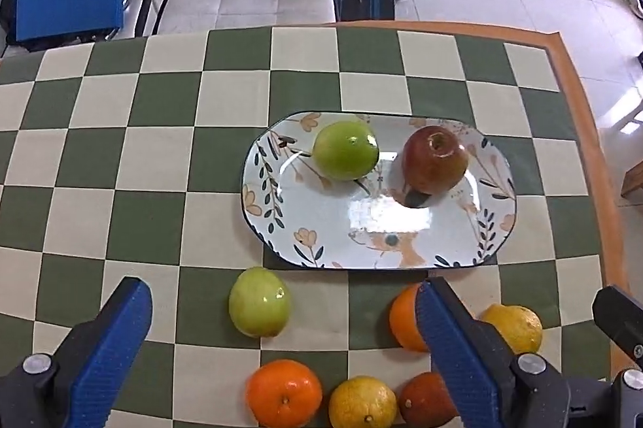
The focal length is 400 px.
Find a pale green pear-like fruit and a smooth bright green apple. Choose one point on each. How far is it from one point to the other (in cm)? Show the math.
Pale green pear-like fruit: at (259, 302), depth ~ 31.4 cm
Smooth bright green apple: at (345, 150), depth ~ 35.8 cm
Gap across the image ~ 14.6 cm
Depth gap = 35.8 - 31.4 = 4.4 cm
Total distance = sqrt(gap across the image**2 + depth gap**2) = sqrt(14.6**2 + 4.4**2) = 15.2 cm
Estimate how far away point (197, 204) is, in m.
0.40
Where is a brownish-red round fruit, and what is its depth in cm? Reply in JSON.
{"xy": [427, 400], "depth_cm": 27.9}
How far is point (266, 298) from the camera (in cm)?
31.7
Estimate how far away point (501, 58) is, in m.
0.47
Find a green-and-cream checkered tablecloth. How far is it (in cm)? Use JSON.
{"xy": [161, 147], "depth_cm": 42.2}
